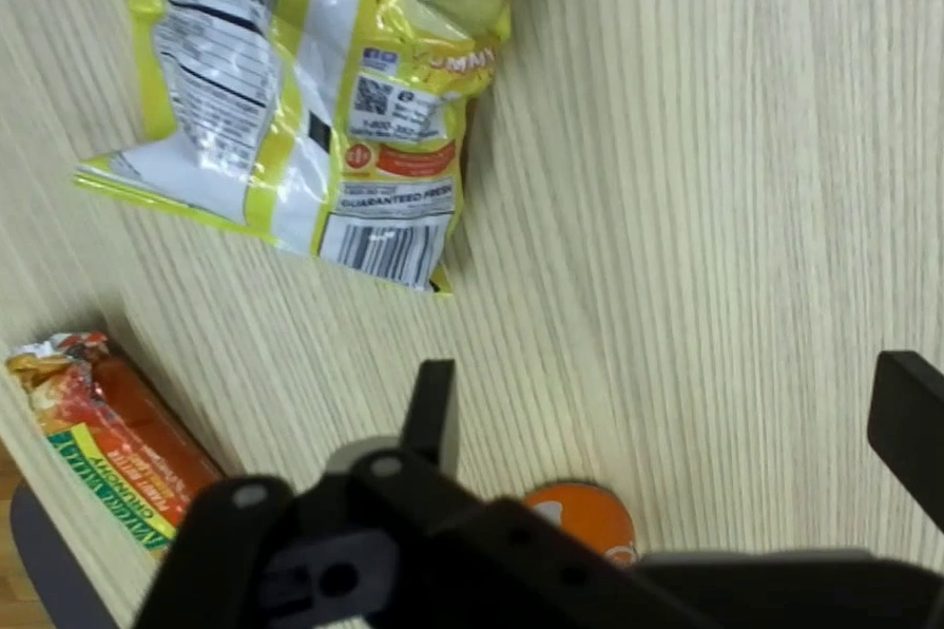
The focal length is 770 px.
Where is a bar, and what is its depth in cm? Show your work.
Location: (122, 440)
Edge pixels: (71, 467), (157, 395)
Apparent span = √((157 - 71)² + (467 - 395)²) = 112 px
Real span ≈ 4.3 cm
Distance = focal length · real span / apparent span = 770 · 4.3 / 112 = 29.6 cm
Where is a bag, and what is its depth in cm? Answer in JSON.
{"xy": [320, 88], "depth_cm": 21.4}
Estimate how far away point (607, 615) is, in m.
0.08
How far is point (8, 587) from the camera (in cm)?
140.4
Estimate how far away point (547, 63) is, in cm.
26.1
